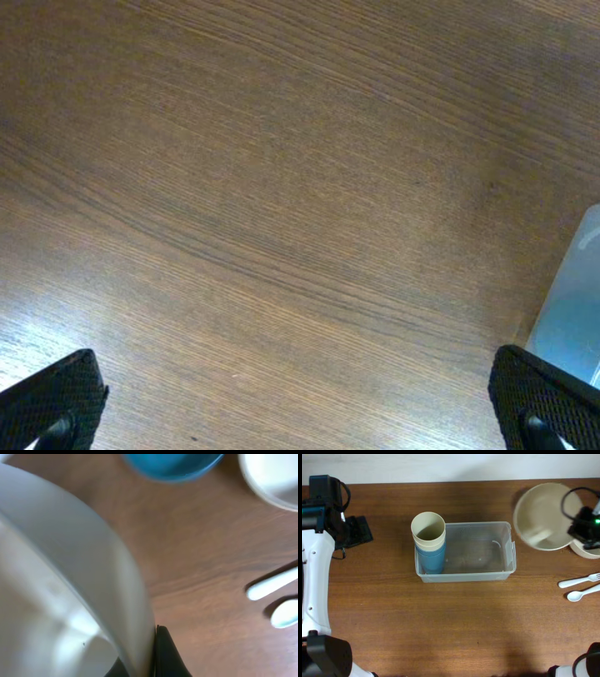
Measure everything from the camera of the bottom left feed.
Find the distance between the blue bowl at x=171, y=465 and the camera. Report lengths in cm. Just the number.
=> 33.3
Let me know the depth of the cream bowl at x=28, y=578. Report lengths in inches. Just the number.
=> 5.6
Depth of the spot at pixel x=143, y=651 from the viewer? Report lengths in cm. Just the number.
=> 7.1
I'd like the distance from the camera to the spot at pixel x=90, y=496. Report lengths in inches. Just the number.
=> 15.3
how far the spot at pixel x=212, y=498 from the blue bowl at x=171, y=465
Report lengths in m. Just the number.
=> 0.088
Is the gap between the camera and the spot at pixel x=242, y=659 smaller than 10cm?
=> no
